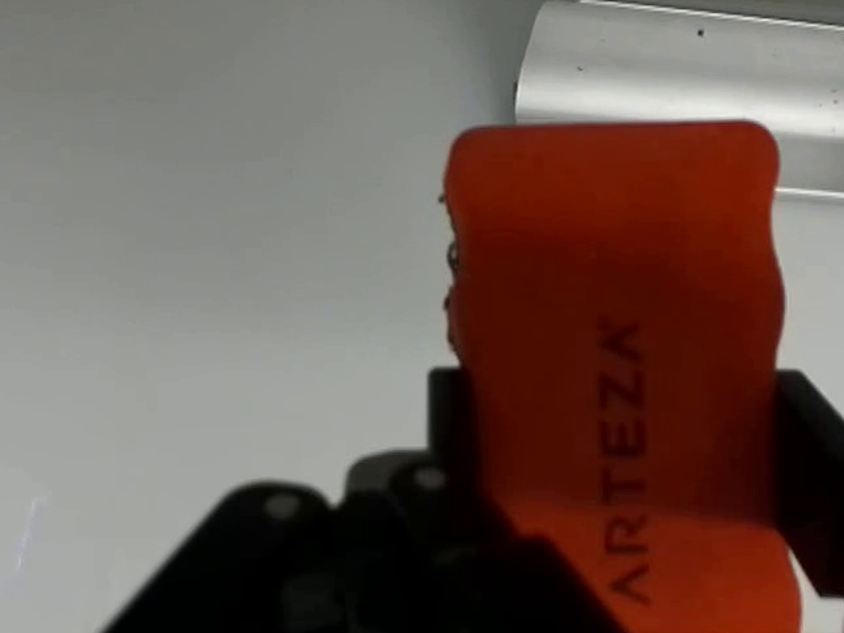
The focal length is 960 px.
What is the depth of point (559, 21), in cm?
31.9
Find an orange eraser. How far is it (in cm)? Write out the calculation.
Location: (611, 239)
Edges: (471, 391), (772, 377)
Span in the image = √((772 - 471)² + (391 - 377)²) = 301 px
Physical span ≈ 4.8 cm
Depth = focal length × physical span / span in the image = 960 × 4.8 / 301 = 15.3 cm
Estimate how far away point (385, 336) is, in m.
0.350
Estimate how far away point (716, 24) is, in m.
0.319
